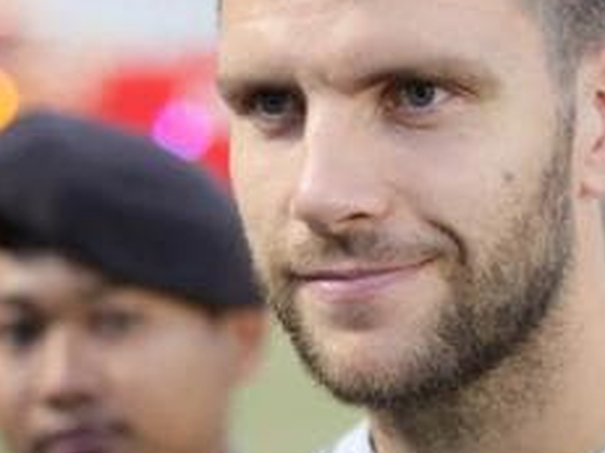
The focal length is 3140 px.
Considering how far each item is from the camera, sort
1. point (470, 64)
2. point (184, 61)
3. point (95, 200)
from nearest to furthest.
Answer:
point (470, 64), point (95, 200), point (184, 61)

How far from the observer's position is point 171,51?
105ft

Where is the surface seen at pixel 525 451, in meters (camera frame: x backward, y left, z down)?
(-2.72, -0.19, 0.20)

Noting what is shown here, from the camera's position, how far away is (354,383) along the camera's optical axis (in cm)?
265

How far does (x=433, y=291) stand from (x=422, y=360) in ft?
0.20

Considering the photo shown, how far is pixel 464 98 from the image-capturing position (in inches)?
103

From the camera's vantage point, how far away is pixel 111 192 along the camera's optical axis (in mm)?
4269

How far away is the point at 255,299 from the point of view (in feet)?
14.5

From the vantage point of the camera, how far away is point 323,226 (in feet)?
8.57

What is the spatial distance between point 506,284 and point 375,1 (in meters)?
0.26

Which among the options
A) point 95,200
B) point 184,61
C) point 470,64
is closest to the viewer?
point 470,64

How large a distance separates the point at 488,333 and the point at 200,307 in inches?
69.1

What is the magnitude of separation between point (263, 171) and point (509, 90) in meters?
0.22

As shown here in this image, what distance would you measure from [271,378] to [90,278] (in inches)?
501

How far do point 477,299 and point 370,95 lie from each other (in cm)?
19

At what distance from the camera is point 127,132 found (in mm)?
4479

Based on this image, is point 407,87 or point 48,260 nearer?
point 407,87

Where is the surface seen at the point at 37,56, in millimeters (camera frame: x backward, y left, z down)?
(-31554, 2652, -1707)

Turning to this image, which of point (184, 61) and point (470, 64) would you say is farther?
point (184, 61)

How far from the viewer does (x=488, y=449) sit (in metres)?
2.73

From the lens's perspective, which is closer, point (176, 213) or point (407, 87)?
point (407, 87)

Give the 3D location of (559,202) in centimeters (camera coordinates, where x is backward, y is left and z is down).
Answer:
(-268, -22, -2)

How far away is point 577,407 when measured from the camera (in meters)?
2.74
